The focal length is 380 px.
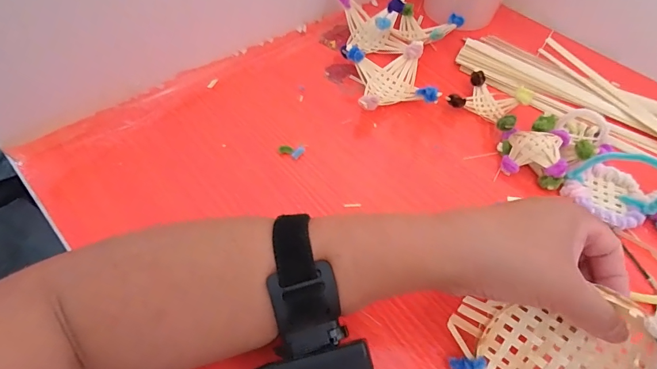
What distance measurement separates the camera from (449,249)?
20.1 centimetres

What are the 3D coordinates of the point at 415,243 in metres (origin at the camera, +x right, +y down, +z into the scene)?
(0.047, 0.032, 0.203)

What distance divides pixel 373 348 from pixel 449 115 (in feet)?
0.840

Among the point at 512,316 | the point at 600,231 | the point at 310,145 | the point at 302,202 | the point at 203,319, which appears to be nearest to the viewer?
the point at 203,319

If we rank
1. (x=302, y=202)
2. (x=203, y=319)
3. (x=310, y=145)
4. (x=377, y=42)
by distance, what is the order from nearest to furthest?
(x=203, y=319) < (x=302, y=202) < (x=310, y=145) < (x=377, y=42)

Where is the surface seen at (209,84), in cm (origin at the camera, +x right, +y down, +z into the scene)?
(-12.8, -10.8, 40.7)

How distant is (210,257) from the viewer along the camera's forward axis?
201mm

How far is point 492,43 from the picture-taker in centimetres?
46.3

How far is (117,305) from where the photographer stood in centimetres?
18.9

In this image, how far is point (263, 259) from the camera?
0.669 ft

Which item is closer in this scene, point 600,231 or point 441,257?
point 441,257

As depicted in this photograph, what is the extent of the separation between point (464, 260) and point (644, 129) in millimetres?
333

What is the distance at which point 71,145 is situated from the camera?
0.341 m

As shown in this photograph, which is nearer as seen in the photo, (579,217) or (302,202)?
(579,217)

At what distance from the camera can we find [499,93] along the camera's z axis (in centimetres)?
42.3

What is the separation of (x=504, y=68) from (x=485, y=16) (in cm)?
9.4

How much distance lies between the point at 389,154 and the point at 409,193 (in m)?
0.047

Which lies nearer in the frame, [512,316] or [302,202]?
[512,316]

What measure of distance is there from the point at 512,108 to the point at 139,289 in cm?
38.2

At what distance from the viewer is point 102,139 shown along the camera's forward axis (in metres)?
0.353

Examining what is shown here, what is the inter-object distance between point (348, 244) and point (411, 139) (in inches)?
8.03

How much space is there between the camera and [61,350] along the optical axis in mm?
182

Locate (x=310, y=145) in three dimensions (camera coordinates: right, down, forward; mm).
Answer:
(-17, -38, 366)
